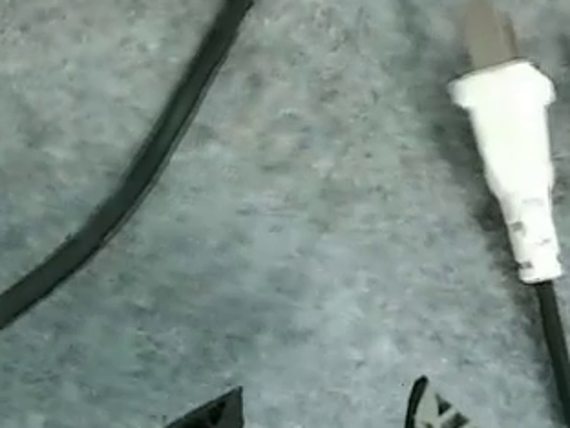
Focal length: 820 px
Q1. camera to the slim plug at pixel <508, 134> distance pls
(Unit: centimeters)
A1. Roughly 15.3 centimeters

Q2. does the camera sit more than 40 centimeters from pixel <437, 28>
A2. No

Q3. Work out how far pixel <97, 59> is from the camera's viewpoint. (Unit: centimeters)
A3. Roughly 17.4 centimeters

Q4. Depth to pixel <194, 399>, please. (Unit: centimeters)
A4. Roughly 15.5 centimeters

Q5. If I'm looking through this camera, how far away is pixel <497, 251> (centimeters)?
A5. Roughly 16.2 centimeters

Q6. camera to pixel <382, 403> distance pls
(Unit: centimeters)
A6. Roughly 15.5 centimeters

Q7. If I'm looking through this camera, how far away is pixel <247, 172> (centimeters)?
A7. Roughly 16.7 centimeters

